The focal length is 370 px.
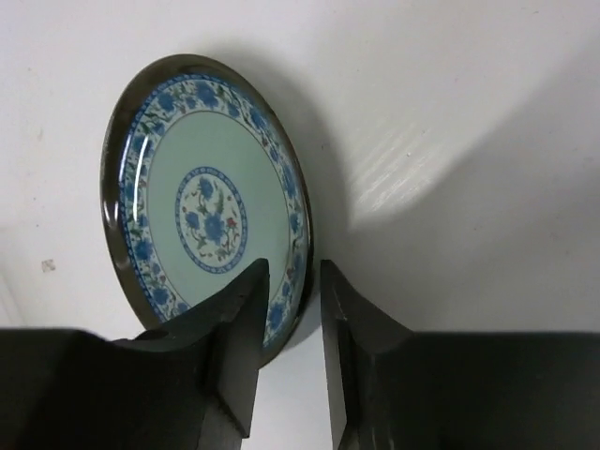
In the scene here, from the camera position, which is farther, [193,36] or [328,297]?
[193,36]

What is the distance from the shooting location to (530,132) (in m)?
0.103

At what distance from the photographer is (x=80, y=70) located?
9.49 inches

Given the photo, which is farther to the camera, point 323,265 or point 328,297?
point 323,265

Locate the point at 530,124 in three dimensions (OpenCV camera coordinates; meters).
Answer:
(0.062, -0.028, 0.102)

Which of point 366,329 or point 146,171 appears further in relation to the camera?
point 146,171

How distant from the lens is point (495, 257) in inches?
4.44

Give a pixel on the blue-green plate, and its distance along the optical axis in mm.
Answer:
[202,202], 177 mm

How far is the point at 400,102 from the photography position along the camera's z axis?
122 millimetres

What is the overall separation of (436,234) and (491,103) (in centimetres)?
4.3

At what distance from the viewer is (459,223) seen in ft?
0.385

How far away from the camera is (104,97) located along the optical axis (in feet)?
0.748

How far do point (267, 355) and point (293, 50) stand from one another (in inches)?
4.92

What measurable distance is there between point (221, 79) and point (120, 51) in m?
0.106

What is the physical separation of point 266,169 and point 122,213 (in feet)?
0.326

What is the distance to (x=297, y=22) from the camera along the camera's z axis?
140mm

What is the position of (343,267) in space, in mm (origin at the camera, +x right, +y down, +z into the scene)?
(14, 18, 143)

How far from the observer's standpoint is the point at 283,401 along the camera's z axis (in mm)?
177
